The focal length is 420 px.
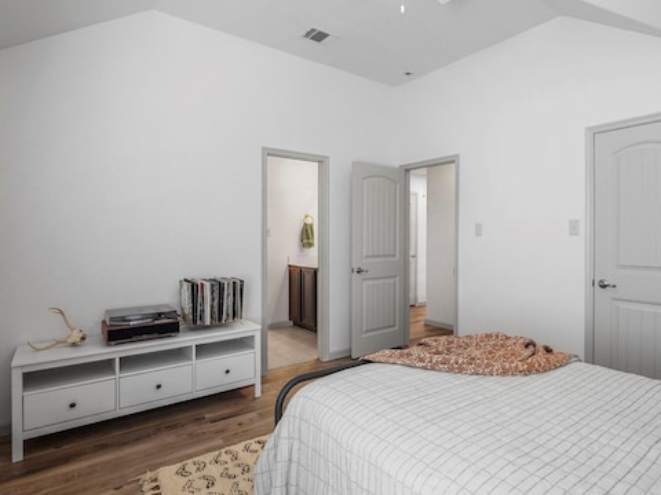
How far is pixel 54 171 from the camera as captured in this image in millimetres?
2946

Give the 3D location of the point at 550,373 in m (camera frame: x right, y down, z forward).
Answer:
(1.00, 0.57, 1.82)

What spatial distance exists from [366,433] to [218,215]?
2.60 meters

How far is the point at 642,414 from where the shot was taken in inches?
54.3

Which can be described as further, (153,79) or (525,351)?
(153,79)

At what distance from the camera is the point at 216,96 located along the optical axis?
3524 mm

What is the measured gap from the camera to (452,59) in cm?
380

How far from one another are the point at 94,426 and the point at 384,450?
2.44m

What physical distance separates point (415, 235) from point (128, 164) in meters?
4.83

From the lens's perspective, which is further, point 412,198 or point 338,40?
point 412,198

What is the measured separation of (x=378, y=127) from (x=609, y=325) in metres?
2.91

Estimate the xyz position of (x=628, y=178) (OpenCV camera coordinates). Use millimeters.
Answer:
(2066, -481, 2670)

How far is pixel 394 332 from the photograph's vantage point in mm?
4510

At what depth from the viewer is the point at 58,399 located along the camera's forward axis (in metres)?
2.62

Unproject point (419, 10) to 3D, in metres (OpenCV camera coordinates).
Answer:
(0.66, -1.75, 2.94)

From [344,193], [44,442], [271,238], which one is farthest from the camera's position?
[271,238]

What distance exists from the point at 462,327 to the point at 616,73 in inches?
95.8

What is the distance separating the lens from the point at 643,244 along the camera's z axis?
2614 millimetres

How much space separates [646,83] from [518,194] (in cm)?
116

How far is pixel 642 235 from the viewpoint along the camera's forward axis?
103 inches

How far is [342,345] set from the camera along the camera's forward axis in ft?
14.1

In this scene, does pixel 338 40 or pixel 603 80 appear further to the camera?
pixel 338 40

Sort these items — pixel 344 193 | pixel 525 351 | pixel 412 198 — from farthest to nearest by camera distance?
pixel 412 198 > pixel 344 193 > pixel 525 351
